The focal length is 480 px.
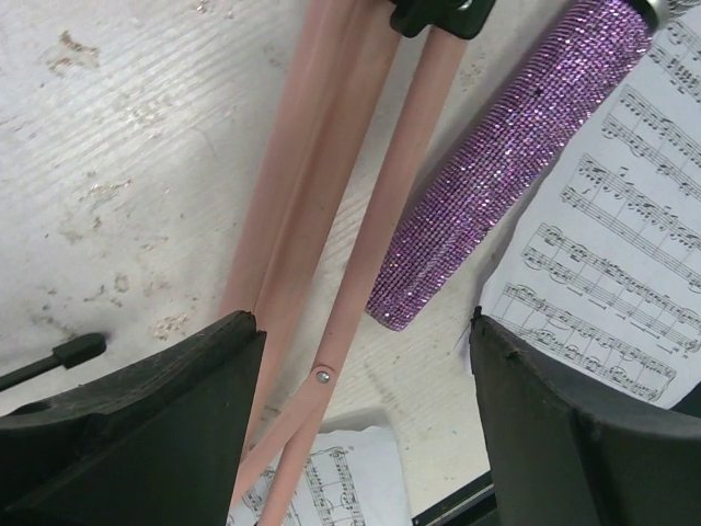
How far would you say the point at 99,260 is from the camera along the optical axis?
0.239m

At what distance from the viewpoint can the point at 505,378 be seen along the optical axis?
10.2 centimetres

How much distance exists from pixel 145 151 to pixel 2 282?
0.310 feet

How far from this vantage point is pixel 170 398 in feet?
0.289

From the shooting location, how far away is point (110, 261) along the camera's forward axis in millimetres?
240

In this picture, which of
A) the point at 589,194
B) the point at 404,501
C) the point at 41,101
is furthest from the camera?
the point at 404,501

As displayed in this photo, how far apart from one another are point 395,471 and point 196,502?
0.251 metres

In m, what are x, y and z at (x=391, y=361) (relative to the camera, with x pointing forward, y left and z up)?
(0.291, -0.026, -0.060)

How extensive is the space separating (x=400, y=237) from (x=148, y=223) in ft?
0.406

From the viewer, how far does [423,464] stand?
0.326m

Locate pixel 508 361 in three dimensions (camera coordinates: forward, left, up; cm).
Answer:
(10.0, -3.4, -2.1)

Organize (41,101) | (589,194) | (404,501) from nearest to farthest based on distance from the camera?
(41,101)
(589,194)
(404,501)

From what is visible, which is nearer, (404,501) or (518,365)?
(518,365)

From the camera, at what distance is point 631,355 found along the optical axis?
32.1 centimetres

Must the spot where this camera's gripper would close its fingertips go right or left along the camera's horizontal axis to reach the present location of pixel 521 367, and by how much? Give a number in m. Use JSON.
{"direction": "right", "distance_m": 0.031}

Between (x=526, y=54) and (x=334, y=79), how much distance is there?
0.113 metres

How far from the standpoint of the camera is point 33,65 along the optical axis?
0.675 feet

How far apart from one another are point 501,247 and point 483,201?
0.063 m

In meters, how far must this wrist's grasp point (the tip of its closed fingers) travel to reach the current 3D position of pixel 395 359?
0.150

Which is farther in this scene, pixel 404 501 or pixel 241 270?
pixel 404 501

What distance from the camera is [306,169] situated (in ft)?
0.677

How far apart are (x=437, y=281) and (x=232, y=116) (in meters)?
0.126

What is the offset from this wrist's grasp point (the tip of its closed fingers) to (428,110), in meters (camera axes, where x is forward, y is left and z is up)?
(0.023, -0.025, 0.074)

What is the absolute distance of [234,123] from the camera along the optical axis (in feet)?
0.745

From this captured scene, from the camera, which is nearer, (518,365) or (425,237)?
(518,365)

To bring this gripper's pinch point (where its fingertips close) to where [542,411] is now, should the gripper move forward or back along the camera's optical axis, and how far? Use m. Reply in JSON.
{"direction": "back", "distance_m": 0.070}

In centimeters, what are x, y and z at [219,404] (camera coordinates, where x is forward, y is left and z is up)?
(11.3, 3.1, -3.4)
